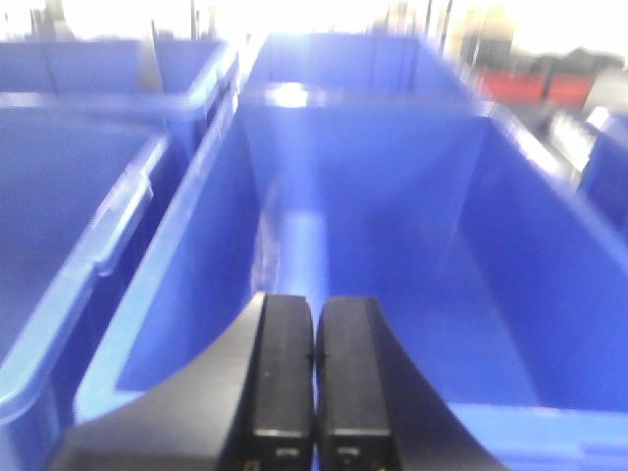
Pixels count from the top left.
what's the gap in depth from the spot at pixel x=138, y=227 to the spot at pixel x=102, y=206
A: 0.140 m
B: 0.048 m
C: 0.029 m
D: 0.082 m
A
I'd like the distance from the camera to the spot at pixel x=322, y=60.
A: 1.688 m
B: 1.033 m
B
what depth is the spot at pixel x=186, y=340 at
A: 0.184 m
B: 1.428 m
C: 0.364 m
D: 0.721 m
C
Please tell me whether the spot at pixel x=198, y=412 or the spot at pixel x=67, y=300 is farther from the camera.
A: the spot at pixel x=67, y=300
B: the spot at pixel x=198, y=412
A
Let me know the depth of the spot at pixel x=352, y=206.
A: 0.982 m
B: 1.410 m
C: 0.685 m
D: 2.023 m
C
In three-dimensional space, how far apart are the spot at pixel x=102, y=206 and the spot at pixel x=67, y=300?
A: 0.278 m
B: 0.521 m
A
